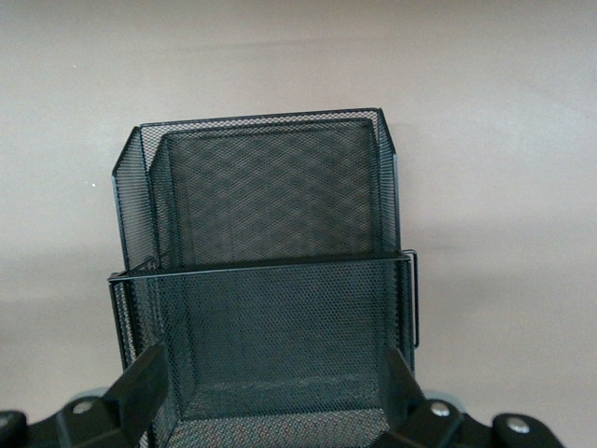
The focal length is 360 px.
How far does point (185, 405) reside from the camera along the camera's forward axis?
419mm

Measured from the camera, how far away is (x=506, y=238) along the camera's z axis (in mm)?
442

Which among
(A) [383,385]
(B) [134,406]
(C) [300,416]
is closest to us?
(B) [134,406]

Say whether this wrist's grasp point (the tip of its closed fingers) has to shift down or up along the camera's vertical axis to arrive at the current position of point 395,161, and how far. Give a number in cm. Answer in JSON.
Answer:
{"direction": "up", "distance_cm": 11.4}

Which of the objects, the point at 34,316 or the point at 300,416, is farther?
the point at 34,316

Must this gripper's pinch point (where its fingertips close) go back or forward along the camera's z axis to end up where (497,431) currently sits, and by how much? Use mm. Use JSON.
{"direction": "back", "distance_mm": 69}

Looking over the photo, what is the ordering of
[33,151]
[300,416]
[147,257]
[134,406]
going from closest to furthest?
[134,406], [147,257], [300,416], [33,151]

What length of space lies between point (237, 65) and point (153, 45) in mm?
100

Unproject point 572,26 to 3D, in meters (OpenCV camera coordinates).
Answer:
(0.312, -0.229, 0.412)

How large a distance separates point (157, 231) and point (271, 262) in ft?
0.482

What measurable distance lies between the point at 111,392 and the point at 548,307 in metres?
0.507

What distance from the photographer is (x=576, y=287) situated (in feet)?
1.476

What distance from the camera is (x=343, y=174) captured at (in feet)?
1.408

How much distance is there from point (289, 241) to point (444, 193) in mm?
196

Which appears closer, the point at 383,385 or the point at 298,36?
the point at 383,385

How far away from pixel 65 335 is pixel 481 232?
54.0 centimetres

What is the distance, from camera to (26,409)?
1.544 feet

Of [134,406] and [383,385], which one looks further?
[383,385]

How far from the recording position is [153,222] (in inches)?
14.69

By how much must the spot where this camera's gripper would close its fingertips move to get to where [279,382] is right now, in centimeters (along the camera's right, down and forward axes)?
(-1.7, 14.0, 29.5)

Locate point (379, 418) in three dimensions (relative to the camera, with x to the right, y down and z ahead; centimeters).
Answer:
(8.5, 21.0, 38.9)

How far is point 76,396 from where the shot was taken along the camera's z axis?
46.8 centimetres

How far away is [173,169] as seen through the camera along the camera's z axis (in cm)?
42.7

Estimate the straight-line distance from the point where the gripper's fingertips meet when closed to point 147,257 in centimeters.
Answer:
24.0

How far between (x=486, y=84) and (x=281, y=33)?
246mm

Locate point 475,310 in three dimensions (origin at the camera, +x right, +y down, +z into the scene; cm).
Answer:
(22.0, 10.7, 45.4)

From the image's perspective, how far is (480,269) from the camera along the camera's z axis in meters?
0.447
